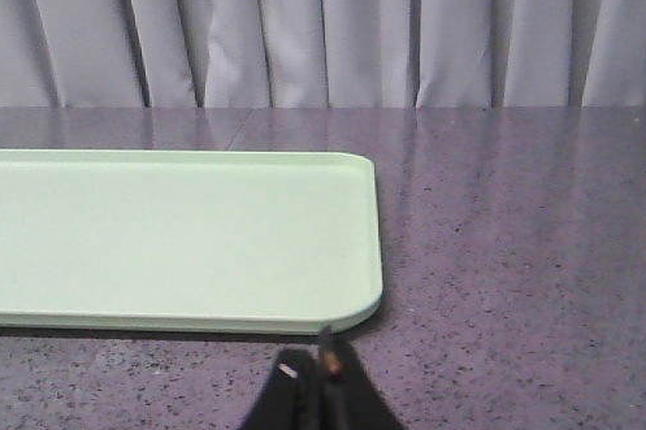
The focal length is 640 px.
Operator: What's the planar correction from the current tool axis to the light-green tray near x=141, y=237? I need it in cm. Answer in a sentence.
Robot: To center the light-green tray near x=141, y=237 on the tool axis, the gripper moves 10.8 centimeters to the left and 8.2 centimeters down.
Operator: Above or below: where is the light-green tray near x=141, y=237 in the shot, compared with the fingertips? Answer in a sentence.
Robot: In the shot, the light-green tray near x=141, y=237 is above the fingertips.
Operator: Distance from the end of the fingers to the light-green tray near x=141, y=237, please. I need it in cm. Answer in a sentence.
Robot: Measured at the fingertips, my distance to the light-green tray near x=141, y=237 is 30.9 centimeters.
